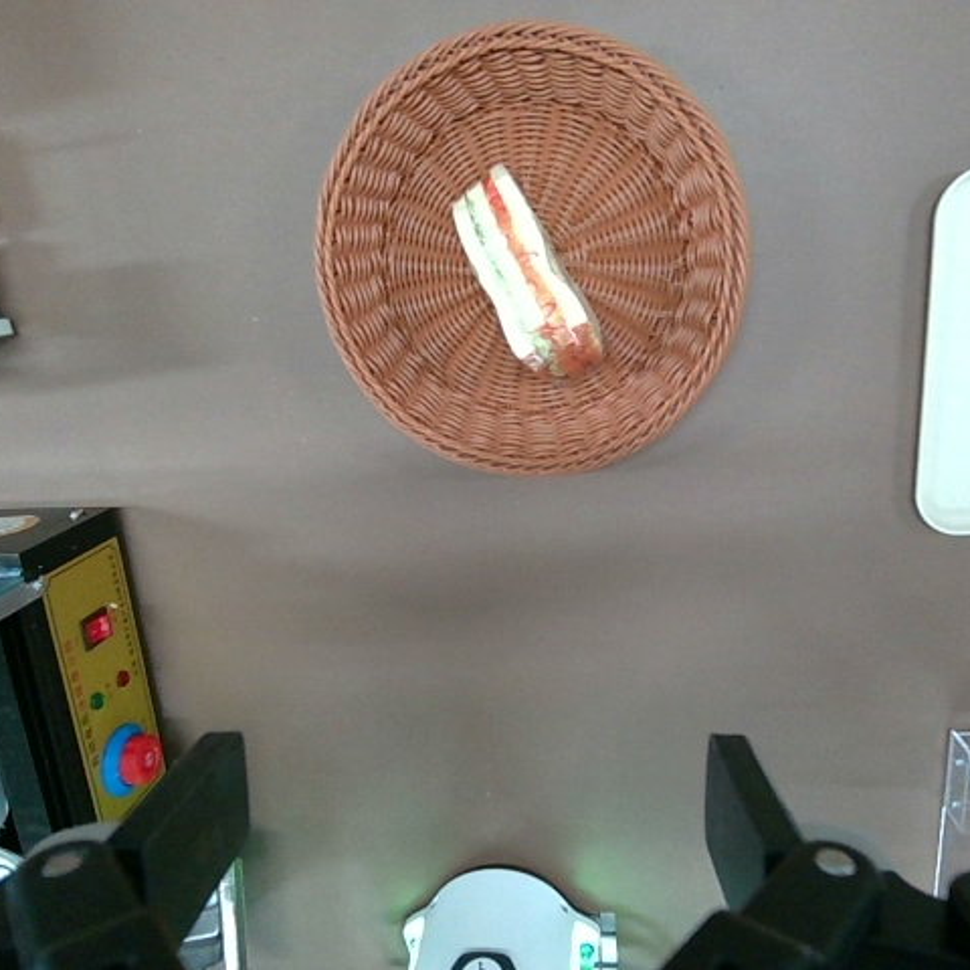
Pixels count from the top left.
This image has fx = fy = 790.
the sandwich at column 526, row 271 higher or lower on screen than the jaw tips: higher
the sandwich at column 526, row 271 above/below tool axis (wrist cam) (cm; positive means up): 13
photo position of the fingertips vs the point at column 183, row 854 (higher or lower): higher
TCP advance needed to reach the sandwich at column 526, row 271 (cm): 35
